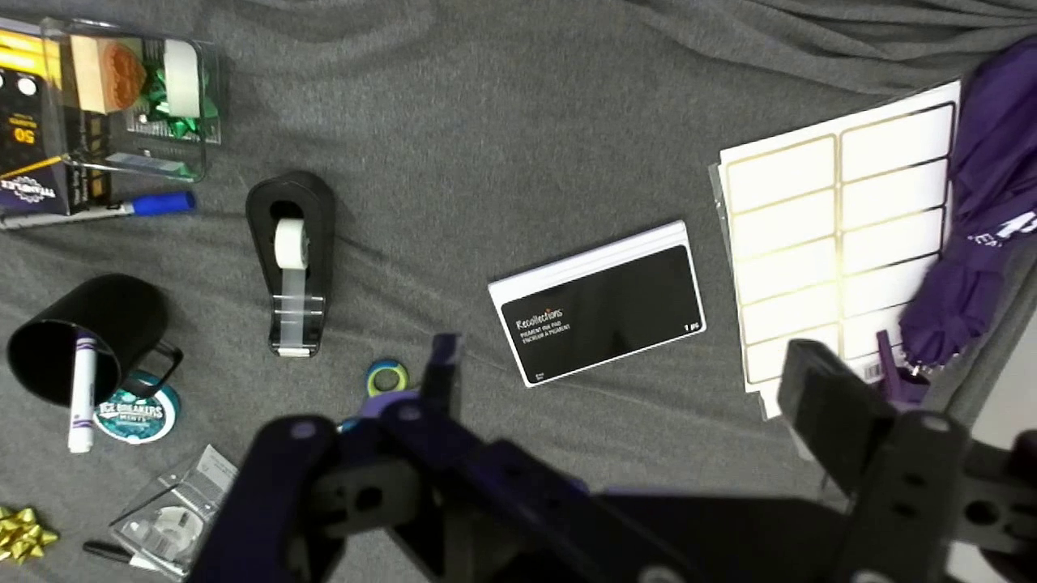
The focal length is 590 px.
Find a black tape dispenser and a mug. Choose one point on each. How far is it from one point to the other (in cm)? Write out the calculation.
Black tape dispenser: pixel (319, 202), depth: about 48.7 cm
Mug: pixel (130, 312), depth: about 50.5 cm
Difference across the image: about 19.0 cm
Depth difference = 50.5 - 48.7 = 1.8 cm
Straight-line distance = sqrt(difference across the image^2 + depth difference^2) = sqrt(19.0^2 + 1.8^2) = 19.1 cm
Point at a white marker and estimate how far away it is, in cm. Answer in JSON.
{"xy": [83, 393], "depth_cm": 47.4}
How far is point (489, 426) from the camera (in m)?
0.657
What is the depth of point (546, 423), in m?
0.663
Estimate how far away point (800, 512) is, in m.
0.093
